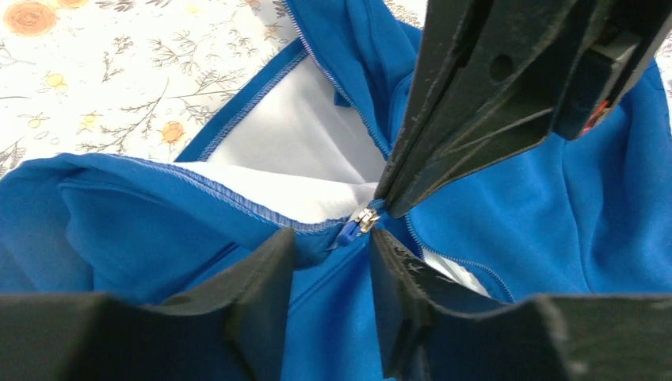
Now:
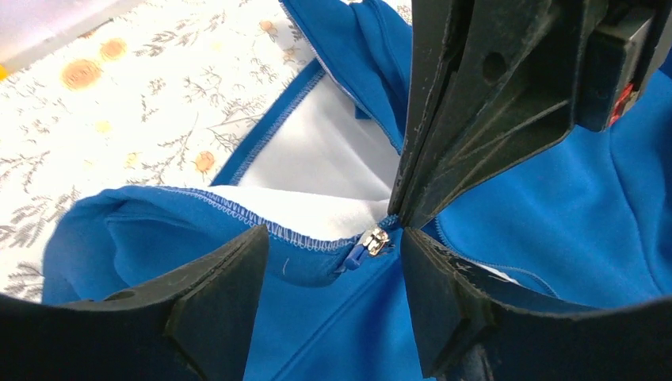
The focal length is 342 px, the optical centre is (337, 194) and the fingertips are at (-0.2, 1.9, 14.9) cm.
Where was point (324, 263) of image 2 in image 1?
[314, 243]
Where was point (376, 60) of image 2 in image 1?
[360, 48]
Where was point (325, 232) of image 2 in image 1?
[312, 214]
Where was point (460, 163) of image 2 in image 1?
[449, 156]
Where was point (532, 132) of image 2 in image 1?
[514, 134]
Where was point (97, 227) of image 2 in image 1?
[48, 192]
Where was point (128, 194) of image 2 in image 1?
[96, 165]
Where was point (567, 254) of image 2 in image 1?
[519, 253]
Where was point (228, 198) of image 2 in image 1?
[210, 178]
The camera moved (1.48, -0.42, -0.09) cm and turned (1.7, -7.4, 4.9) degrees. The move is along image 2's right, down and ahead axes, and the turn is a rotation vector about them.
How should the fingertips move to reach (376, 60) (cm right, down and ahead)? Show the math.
In image 1: (360, 48)
Lens distortion: small
Corrected for the turn = (360, 48) rotated by (-1.7, 7.4, -4.9) degrees = (392, 54)
Shift in x = 392 - 376 = 16 px
Pixels from centre = 392 - 337 = 55 px
Depth = (focal length · move right - pixels from centre · move ahead) / shift = (342 · 1.48 - 55 · (-0.09)) / 16 = (506.16 - (-4.95)) / 16 = 511.11 / 16 = 31.9 cm
Right of the camera = (x - centre x) · depth / focal length = (376 - 337) · 31.9 / 342 = 3.6 cm
Down from the camera = (y - centre y) · depth / focal length = (60 - 194) · 31.9 / 342 = -12.5 cm
From the fingertips = (right, down, depth) - fingertips = (3.6, -12.5, 31.9) - (-0.2, 1.9, 14.9) = (3.8, -14.4, 17.0) cm
Between the fingers? no
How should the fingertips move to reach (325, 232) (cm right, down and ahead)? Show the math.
In image 1: (312, 214)
Lens distortion: small
Corrected for the turn = (312, 214) rotated by (-1.7, 7.4, -4.9) degrees = (358, 224)
Shift in x = 358 - 325 = 33 px
Pixels from centre = 358 - 337 = 21 px
Depth = (focal length · move right - pixels from centre · move ahead) / shift = (342 · 1.48 - 21 · (-0.09)) / 33 = (506.16 - (-1.89)) / 33 = 508.05 / 33 = 15.4 cm
Right of the camera = (x - centre x) · depth / focal length = (325 - 337) · 15.4 / 342 = -0.5 cm
Down from the camera = (y - centre y) · depth / focal length = (232 - 194) · 15.4 / 342 = 1.7 cm
From the fingertips = (right, down, depth) - fingertips = (-0.5, 1.7, 15.4) - (-0.2, 1.9, 14.9) = (-0.3, -0.2, 0.5) cm
Between the fingers? yes
